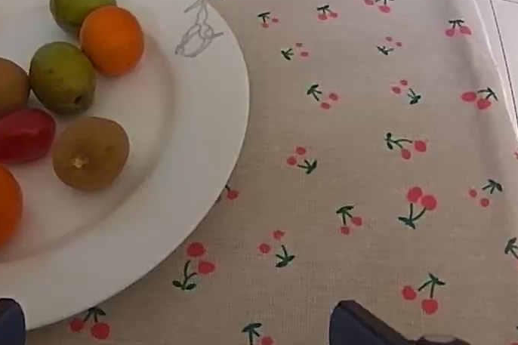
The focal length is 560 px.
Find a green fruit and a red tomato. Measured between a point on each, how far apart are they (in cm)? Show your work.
Green fruit: pixel (60, 72), depth ~ 21.9 cm
Red tomato: pixel (23, 137), depth ~ 21.5 cm
Offset across the image ~ 3.0 cm
Depth offset = 21.9 - 21.5 = 0.4 cm
Straight-line distance = sqrt(offset across the image**2 + depth offset**2) = sqrt(3.0**2 + 0.4**2) = 3.0 cm
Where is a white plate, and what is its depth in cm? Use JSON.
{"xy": [77, 249], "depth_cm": 19.5}
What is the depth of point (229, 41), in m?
0.24
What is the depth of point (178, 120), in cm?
22.3
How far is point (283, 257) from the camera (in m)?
0.20
